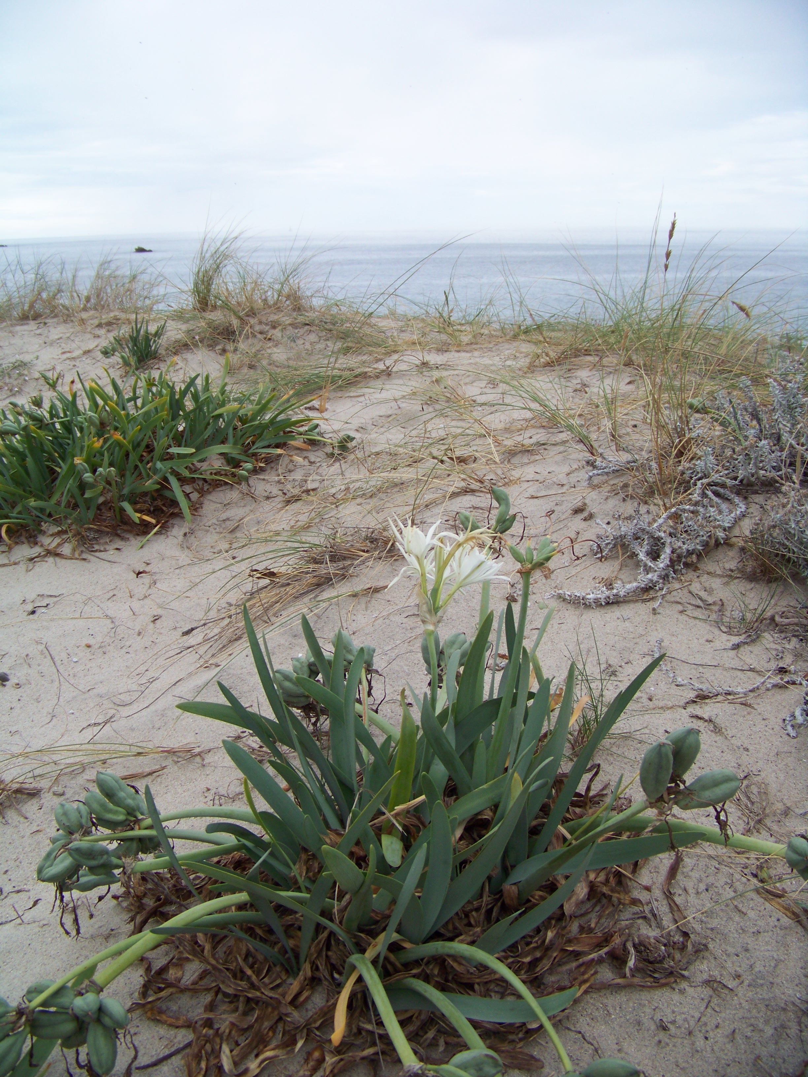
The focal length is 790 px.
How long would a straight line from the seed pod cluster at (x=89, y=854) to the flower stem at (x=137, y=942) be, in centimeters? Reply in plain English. Measured point to point, the seed pod cluster at (x=89, y=854) and the flower stem at (x=137, y=942) are 6.2 centimeters apart.
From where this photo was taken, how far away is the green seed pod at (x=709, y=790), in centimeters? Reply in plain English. The depth of the green seed pod at (x=709, y=790) is 46.0 centimeters.
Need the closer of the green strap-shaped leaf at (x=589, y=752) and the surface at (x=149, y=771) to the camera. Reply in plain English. Checking the green strap-shaped leaf at (x=589, y=752) against the surface at (x=149, y=771), the one with less depth is the green strap-shaped leaf at (x=589, y=752).
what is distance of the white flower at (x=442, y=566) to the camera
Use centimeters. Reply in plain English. From the viewpoint of this photo, the white flower at (x=442, y=566) is 49.6 centimeters away.
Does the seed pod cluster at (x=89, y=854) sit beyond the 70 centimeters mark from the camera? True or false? False.
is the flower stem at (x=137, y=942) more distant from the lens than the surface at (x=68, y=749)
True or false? False.
